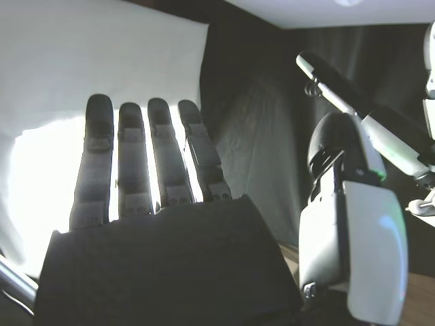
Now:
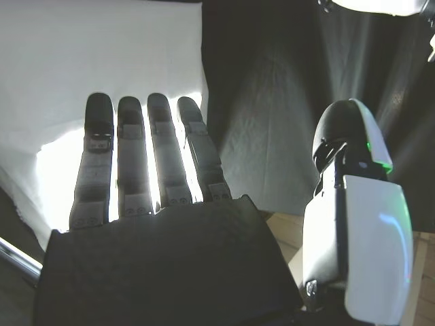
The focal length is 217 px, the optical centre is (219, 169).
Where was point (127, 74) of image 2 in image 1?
[126, 75]
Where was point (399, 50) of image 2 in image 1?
[376, 97]
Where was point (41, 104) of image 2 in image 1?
[33, 88]
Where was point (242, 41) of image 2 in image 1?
[240, 66]
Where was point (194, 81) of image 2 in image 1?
[191, 93]
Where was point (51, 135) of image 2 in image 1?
[36, 121]
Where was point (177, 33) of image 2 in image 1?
[180, 47]
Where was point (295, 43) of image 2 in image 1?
[287, 75]
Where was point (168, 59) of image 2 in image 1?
[168, 69]
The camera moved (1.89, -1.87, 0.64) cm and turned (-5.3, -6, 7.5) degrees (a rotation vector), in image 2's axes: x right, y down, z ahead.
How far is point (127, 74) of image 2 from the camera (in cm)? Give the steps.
Same point in image 1: (126, 75)
Lens distortion: small
Corrected for the turn = (126, 75) rotated by (5.3, 6, -7.5) degrees = (136, 66)
Disparity in x = 136 − 127 = 9 px, too small to triangulate
Depth by eye ≈ 51.1 cm
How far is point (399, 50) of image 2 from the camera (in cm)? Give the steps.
Same point in image 1: (376, 97)
Lens distortion: too large to triangulate
Depth by eye ≈ 51.2 cm
